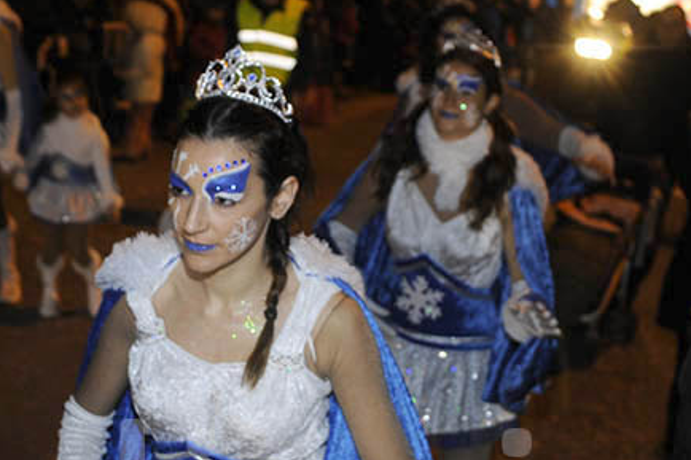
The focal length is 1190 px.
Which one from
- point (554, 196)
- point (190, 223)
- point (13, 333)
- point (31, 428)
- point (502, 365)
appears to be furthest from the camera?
point (13, 333)

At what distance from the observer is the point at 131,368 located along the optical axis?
2658 millimetres

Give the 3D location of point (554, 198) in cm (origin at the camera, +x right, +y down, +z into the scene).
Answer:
(83, -12, 470)

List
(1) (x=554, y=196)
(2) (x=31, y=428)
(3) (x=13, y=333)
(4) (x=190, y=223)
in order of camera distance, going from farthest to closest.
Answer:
(3) (x=13, y=333), (2) (x=31, y=428), (1) (x=554, y=196), (4) (x=190, y=223)

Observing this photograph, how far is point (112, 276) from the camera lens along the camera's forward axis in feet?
8.98

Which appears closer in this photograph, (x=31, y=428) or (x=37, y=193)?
(x=31, y=428)

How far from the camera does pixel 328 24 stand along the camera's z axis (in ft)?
59.1

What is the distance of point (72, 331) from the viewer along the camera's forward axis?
7061 millimetres

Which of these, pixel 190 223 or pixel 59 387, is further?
pixel 59 387

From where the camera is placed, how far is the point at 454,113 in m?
4.07

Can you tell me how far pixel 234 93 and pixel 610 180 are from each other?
8.54ft

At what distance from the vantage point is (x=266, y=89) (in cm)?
266

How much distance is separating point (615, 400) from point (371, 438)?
4761 mm

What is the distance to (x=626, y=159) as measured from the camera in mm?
8205

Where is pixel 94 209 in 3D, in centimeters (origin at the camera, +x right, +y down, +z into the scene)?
(-152, -12, 718)

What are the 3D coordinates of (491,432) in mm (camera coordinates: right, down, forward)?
(476, 661, 3867)

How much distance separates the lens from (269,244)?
107 inches

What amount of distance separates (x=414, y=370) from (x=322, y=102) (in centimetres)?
1179

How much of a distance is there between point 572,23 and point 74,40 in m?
10.3

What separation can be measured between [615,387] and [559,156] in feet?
9.69

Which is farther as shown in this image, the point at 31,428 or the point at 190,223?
the point at 31,428

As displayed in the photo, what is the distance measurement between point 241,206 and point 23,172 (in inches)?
190

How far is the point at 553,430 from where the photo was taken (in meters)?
6.43
